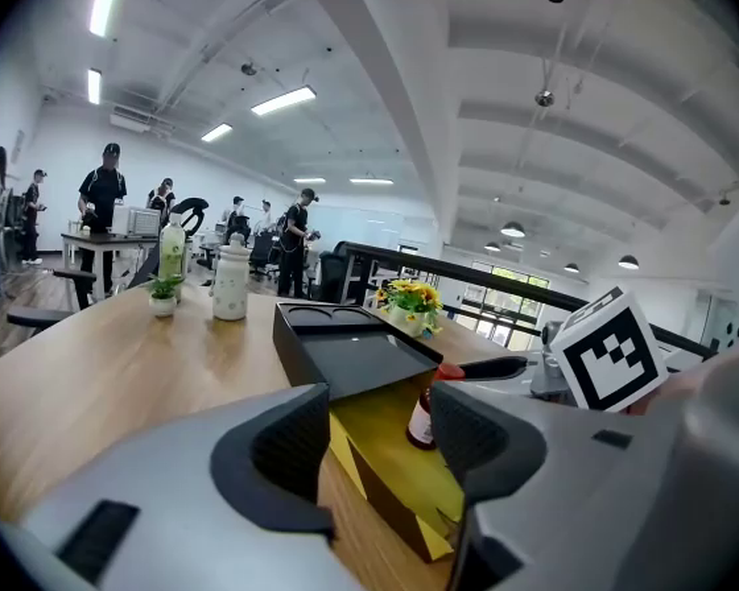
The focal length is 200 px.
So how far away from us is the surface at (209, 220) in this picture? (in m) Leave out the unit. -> 3.913
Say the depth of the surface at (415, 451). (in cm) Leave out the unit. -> 19.2
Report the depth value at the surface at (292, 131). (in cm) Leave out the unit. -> 357.2
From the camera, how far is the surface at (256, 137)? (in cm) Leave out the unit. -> 382.2
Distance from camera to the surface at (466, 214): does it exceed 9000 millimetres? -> No
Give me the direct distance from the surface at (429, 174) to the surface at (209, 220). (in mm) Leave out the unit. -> 4923
